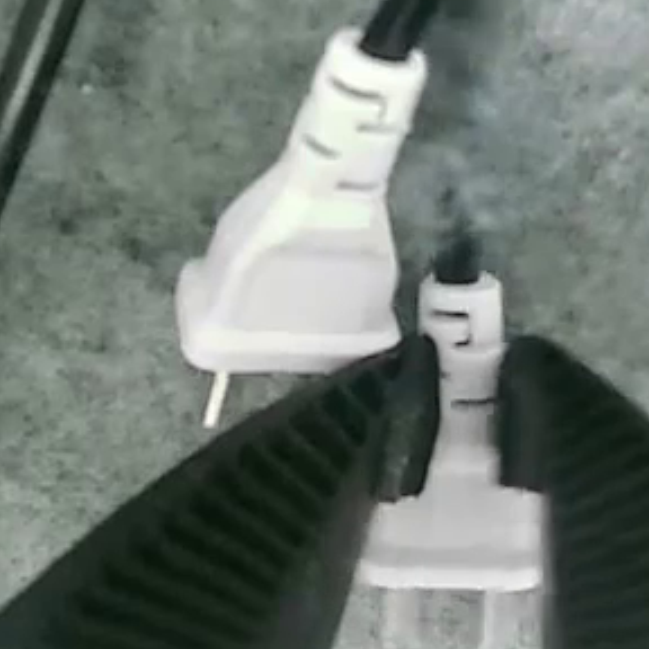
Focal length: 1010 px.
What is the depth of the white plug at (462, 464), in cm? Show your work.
Actual size ≈ 4.2 cm
Edge pixels: (448, 589), (484, 273)
Size in pixels = √((484 − 448)² + (589 − 273)²) = 318 px
Distance from the camera = focal length × actual size / size in pixels = 1010 × 4.2 / 318 = 13.3 cm
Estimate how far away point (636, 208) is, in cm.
13.0
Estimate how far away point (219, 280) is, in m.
0.123
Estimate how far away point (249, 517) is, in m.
0.098
